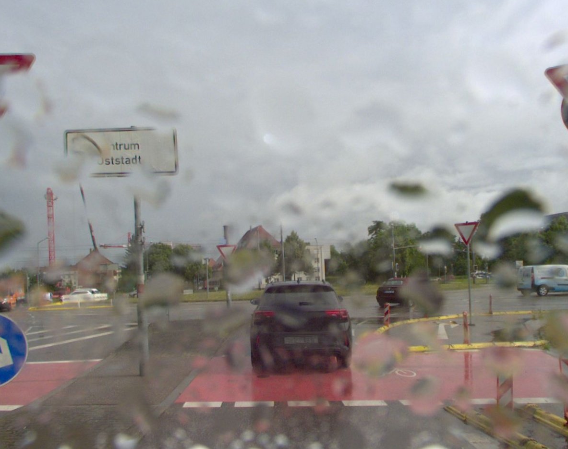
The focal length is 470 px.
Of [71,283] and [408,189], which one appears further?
[408,189]

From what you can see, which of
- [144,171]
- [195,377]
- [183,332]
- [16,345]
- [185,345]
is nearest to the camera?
[16,345]

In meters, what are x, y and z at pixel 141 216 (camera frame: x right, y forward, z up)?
(-2.47, 7.91, 0.11)

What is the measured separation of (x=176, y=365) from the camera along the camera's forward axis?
8.28 meters

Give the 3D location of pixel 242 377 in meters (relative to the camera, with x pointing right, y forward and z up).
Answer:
(-0.72, 7.38, -2.47)

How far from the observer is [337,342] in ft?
24.8

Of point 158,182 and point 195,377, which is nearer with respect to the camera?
point 195,377

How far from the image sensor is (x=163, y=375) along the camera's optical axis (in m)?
7.43

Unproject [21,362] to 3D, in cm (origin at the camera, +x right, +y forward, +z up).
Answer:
(-212, 353, -109)

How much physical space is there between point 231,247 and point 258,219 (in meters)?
1.51

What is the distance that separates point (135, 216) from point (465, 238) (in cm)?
1107

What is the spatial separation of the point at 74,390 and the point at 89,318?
590mm

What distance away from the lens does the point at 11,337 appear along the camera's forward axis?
11.5 ft

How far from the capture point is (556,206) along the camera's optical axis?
4.10 metres

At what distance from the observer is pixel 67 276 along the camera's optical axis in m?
3.72

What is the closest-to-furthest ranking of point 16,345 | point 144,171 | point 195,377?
point 16,345, point 195,377, point 144,171

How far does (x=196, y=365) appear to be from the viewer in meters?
8.28

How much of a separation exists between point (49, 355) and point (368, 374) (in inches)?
198

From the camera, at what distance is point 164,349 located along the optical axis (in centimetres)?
1031

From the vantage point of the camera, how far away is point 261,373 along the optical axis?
7.40 m

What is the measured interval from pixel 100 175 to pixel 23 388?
4.82 metres

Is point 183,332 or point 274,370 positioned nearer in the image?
point 274,370

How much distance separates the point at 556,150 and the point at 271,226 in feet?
47.2
